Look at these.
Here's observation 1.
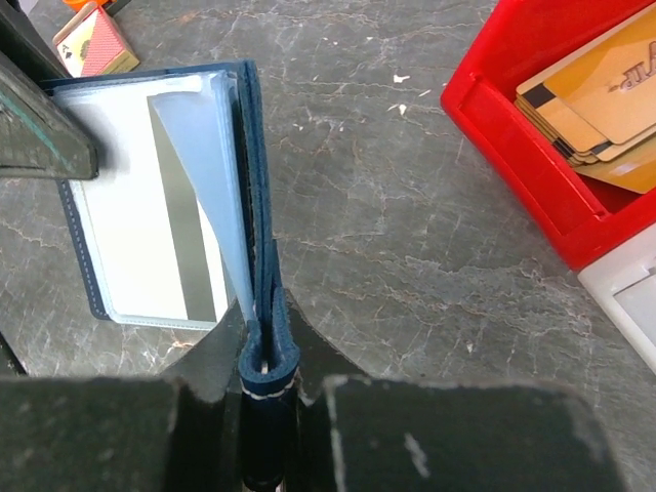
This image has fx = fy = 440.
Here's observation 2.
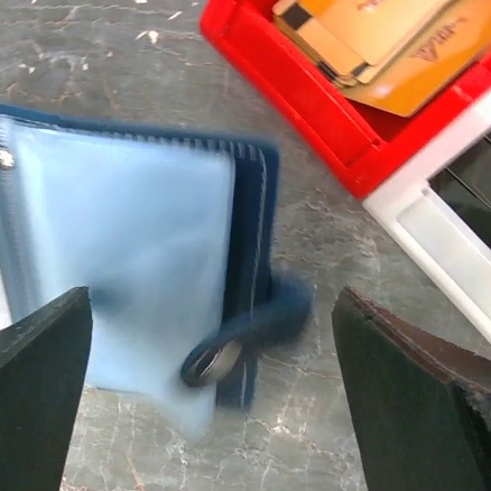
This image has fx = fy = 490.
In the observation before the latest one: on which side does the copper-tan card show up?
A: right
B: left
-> A
